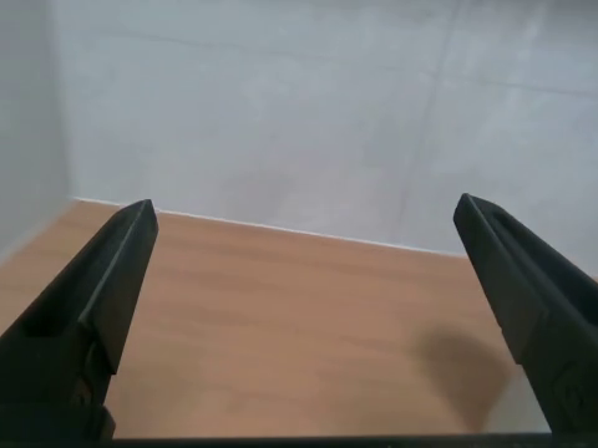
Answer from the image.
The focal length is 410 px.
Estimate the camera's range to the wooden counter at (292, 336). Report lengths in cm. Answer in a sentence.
From the lens, the wooden counter at (292, 336) is about 66.0 centimetres away.
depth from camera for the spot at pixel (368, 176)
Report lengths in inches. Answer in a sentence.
Relative to the camera, the spot at pixel (368, 176) sits at a depth of 36.1 inches.
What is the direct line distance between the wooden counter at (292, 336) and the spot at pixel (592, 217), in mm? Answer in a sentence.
The estimated distance from the spot at pixel (592, 217) to the wooden counter at (292, 336) is 782 millimetres.
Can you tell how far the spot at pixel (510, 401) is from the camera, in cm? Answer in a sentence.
In this image, the depth of the spot at pixel (510, 401) is roughly 49.2 centimetres.
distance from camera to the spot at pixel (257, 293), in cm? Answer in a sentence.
The spot at pixel (257, 293) lies at roughly 73.9 centimetres from the camera.
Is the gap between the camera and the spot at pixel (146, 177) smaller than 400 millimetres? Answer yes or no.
no
